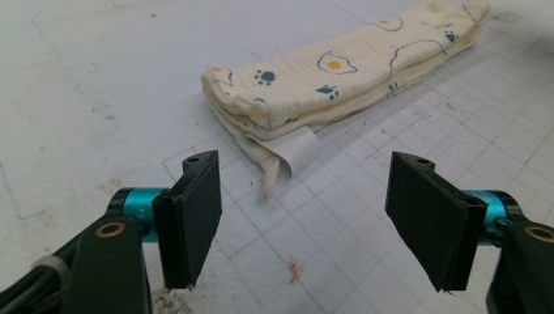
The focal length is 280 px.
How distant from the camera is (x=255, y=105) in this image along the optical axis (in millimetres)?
157

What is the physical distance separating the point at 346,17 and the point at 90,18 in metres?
0.26

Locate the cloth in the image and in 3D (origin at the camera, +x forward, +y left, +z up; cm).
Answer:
[340,72], at (21.0, -4.7, 6.3)

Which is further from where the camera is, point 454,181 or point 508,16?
point 508,16

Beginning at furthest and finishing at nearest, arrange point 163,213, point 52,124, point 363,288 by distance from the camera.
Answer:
point 52,124 > point 363,288 > point 163,213

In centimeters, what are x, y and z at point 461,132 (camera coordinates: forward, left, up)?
(21.3, -14.0, 1.8)

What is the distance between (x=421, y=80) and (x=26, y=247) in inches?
11.63

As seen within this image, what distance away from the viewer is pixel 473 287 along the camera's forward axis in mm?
141

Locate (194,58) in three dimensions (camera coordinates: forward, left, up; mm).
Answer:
(238, 70, 83)

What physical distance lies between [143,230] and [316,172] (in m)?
0.12

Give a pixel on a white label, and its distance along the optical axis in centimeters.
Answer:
[297, 149], 17.0 centimeters

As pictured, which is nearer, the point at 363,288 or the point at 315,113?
the point at 363,288

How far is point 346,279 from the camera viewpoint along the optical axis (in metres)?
0.14

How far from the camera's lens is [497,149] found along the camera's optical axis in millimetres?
206

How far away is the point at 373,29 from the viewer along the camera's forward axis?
25.7cm

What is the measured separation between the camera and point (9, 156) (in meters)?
0.16

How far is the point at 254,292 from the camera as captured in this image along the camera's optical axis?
0.422ft

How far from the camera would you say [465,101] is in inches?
9.44

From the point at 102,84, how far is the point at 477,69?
33.3 centimetres
